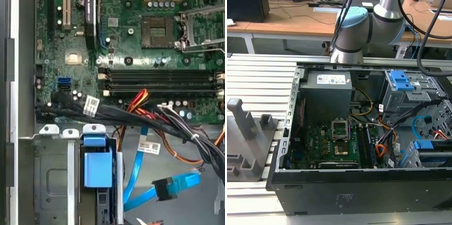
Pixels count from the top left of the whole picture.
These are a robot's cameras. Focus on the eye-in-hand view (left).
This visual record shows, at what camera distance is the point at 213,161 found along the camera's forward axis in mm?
280

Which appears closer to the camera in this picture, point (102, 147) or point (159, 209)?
point (102, 147)

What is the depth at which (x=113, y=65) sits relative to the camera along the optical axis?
35.8 centimetres

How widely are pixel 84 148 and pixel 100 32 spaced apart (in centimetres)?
18.0

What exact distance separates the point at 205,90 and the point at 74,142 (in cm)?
18.9

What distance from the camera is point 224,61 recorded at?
1.235ft

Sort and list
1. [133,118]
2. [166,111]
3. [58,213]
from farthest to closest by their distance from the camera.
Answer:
[58,213] → [166,111] → [133,118]

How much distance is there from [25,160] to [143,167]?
0.153m

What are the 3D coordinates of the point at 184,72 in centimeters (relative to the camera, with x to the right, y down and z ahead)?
(9.1, -5.0, 35.5)

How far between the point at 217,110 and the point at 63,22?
0.228 meters

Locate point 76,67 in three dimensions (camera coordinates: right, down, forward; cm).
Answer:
(-4.6, -5.7, 35.4)

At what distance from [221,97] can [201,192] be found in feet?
0.419

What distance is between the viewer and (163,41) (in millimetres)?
363

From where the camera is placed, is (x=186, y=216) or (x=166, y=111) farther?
(x=186, y=216)

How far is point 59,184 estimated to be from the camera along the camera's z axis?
35.2 cm

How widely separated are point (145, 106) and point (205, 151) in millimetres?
83

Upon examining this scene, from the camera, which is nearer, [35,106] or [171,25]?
[35,106]

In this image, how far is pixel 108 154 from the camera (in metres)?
0.208

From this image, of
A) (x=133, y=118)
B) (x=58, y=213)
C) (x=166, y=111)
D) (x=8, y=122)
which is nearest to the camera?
(x=8, y=122)

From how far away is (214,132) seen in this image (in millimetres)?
363

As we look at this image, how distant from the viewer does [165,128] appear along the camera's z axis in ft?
0.966

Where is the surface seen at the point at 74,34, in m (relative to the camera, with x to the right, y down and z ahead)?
(-0.050, -0.100, 0.359)

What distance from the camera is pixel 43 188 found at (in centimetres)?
34.9
